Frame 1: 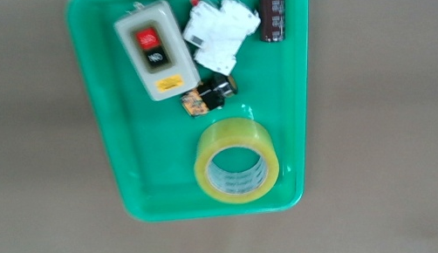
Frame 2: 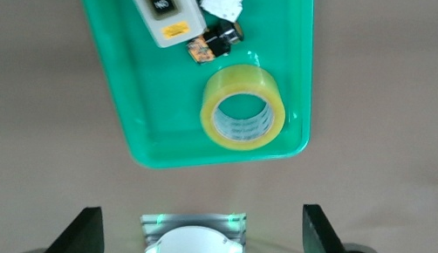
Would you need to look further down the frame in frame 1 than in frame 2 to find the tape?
yes
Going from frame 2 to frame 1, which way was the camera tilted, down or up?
up
